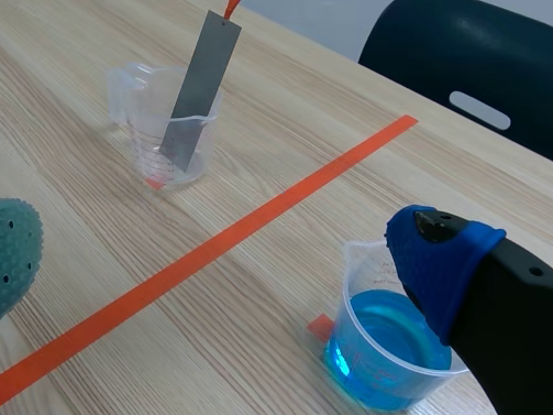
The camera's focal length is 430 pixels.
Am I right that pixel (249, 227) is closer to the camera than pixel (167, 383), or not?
No.

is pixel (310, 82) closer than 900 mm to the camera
Yes.

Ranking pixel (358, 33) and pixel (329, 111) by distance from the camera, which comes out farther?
Pixel (358, 33).

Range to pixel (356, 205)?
442 mm.

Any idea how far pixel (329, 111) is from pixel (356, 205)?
169 mm.

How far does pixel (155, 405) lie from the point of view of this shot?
278 mm.

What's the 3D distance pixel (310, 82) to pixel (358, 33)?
634 mm.

